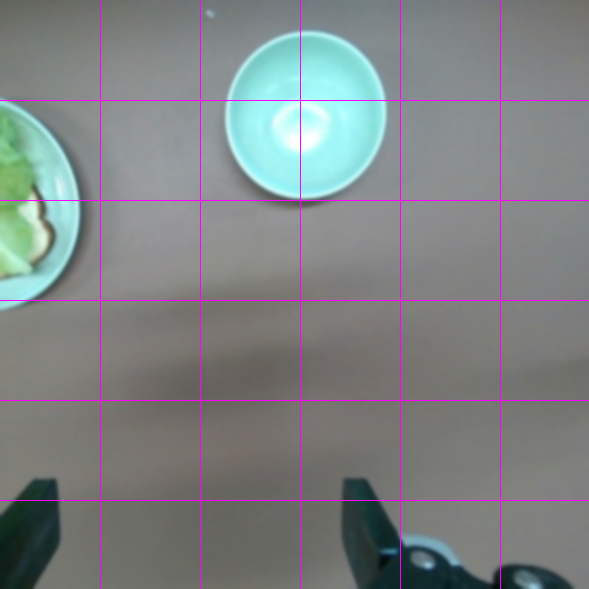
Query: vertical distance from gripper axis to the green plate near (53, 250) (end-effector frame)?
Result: up by 0.090m
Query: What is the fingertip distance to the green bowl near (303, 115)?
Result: approx. 0.376m
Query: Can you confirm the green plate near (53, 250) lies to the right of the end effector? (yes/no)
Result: no
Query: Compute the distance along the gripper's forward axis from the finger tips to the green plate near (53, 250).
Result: approx. 0.318m
